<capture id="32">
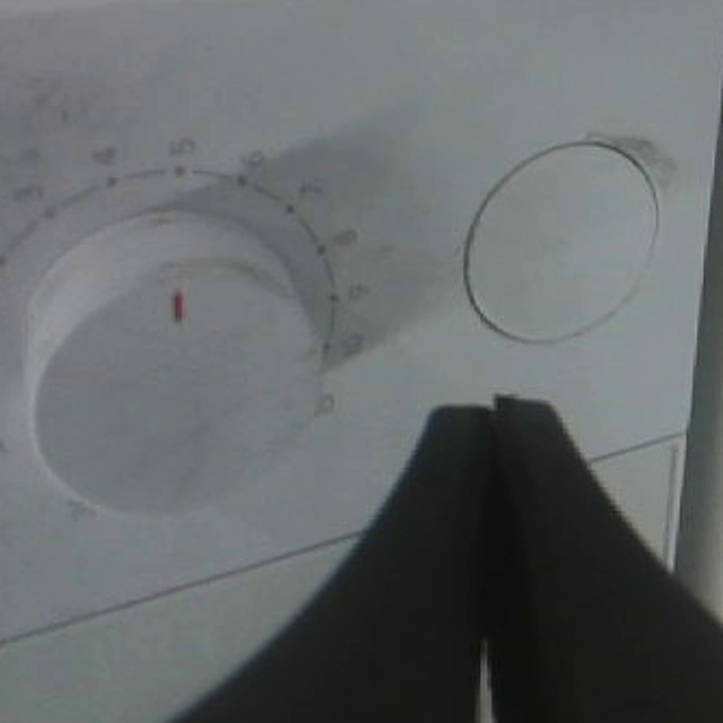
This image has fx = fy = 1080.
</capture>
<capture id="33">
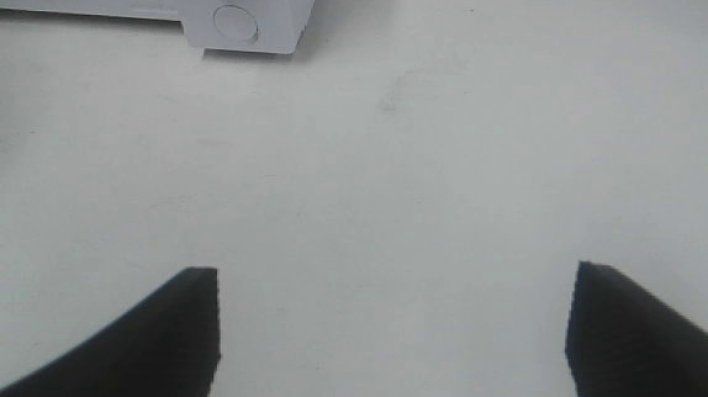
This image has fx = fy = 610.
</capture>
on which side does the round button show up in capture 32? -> right
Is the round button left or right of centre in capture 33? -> left
